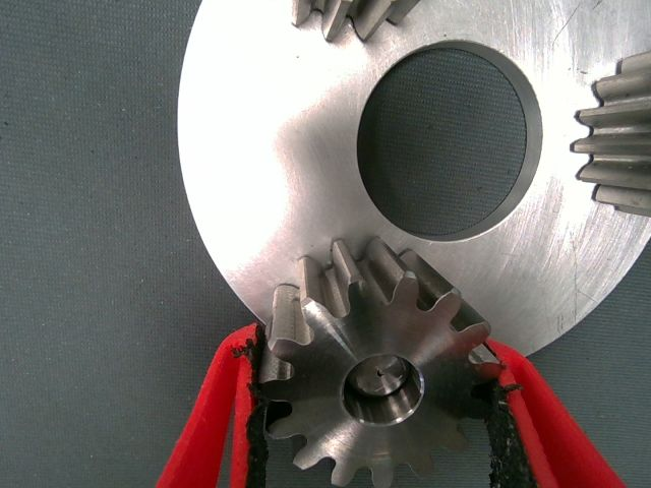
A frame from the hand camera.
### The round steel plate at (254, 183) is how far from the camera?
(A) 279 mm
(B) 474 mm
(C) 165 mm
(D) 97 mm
D

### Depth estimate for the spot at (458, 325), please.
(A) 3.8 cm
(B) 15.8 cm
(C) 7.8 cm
C

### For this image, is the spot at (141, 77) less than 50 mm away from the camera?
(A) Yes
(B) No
B

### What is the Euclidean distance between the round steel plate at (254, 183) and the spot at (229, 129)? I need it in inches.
0.5 in

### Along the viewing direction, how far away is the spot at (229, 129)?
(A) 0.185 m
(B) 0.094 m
B

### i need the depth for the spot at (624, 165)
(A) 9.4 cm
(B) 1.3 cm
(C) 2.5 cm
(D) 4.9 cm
A

